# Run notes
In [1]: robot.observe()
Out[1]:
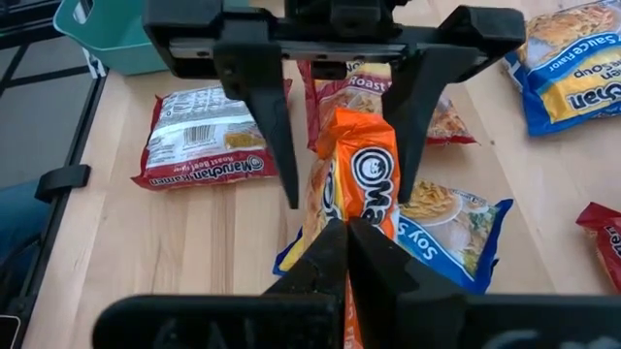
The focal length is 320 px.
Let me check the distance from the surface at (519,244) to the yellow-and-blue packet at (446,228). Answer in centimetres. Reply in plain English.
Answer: In the real scene, the surface at (519,244) and the yellow-and-blue packet at (446,228) are separated by 7.1 cm, point to point.
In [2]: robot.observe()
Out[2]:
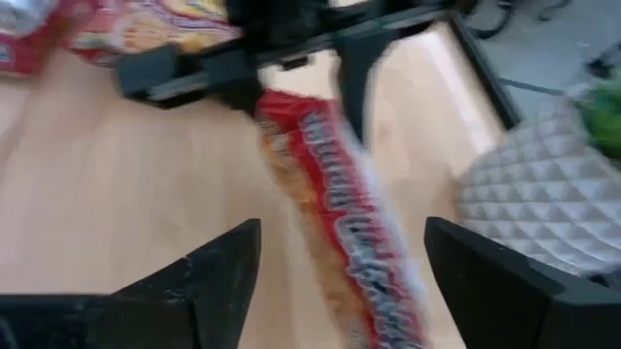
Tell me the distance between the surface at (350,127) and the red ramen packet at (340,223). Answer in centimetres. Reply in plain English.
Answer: distance from the surface at (350,127) to the red ramen packet at (340,223) is roughly 7.1 cm
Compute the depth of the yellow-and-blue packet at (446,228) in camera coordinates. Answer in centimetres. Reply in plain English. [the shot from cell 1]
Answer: Looking through the camera, the yellow-and-blue packet at (446,228) is about 20.9 cm away.
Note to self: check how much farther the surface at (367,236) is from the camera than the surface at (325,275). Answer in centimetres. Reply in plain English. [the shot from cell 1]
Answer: Along the optical axis, the surface at (367,236) is offset behind the surface at (325,275) by 2.3 cm.
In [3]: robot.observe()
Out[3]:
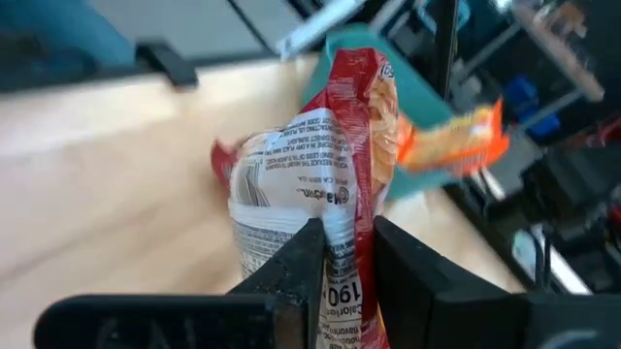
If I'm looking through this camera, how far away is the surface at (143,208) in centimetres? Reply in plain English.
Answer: The z-distance from the camera to the surface at (143,208) is 21.5 cm.
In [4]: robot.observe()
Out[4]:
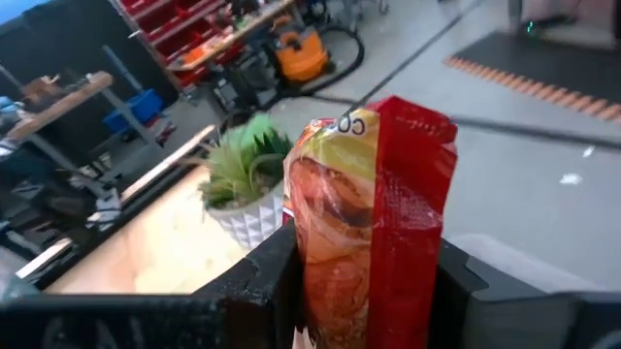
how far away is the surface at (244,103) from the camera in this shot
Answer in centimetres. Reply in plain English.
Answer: The camera sees the surface at (244,103) at a depth of 292.3 cm.
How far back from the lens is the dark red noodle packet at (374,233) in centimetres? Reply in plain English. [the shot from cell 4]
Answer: The dark red noodle packet at (374,233) is at a depth of 6.7 cm.
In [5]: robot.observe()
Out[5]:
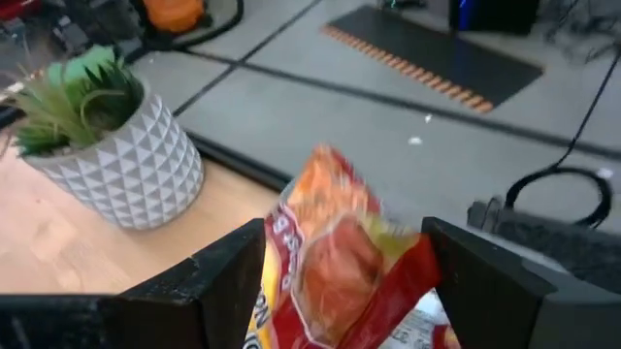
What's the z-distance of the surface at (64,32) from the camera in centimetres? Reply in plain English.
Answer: The depth of the surface at (64,32) is 221.3 cm.
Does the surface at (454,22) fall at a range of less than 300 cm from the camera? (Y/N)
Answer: Y
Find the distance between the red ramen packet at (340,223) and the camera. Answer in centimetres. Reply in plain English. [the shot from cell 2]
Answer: The red ramen packet at (340,223) appears at a camera distance of 11.5 cm.
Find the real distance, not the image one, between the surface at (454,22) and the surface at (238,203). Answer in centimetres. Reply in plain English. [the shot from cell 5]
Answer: Measured point to point, the surface at (454,22) and the surface at (238,203) are 220.1 cm apart.
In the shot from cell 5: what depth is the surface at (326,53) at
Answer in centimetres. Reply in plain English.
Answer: The depth at the surface at (326,53) is 207.6 cm.
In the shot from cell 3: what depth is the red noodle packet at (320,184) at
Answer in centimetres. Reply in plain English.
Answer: The red noodle packet at (320,184) lies at roughly 9.8 cm from the camera.
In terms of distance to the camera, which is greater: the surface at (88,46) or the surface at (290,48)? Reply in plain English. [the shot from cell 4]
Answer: Ranking the surface at (88,46) and the surface at (290,48) by depth, the farther comes out as the surface at (88,46).
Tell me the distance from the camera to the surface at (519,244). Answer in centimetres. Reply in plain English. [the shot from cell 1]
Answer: From where the picture was taken, the surface at (519,244) is about 23.2 cm away.
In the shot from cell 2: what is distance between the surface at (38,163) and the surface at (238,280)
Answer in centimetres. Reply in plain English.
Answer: From the surface at (38,163) to the surface at (238,280) it is 21.0 cm.
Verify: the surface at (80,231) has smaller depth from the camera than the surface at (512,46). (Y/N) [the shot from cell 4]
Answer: Y
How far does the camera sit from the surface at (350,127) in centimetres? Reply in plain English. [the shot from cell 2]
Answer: The surface at (350,127) appears at a camera distance of 17.0 cm.
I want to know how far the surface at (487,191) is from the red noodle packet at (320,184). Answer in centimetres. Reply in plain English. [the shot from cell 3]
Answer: Between the surface at (487,191) and the red noodle packet at (320,184), the distance is 46.3 cm.
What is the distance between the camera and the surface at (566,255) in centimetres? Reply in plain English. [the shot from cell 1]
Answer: The surface at (566,255) lies at roughly 22.4 cm from the camera.
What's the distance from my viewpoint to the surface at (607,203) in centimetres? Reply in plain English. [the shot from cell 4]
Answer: The distance from the camera to the surface at (607,203) is 105.8 cm.
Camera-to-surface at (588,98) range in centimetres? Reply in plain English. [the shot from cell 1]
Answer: Seen from the camera, the surface at (588,98) lies at a depth of 25.0 cm.
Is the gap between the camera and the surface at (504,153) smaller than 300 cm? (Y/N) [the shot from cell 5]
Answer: Y
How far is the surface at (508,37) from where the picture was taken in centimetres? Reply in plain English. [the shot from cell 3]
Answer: The distance between the lens and the surface at (508,37) is 200.2 cm.
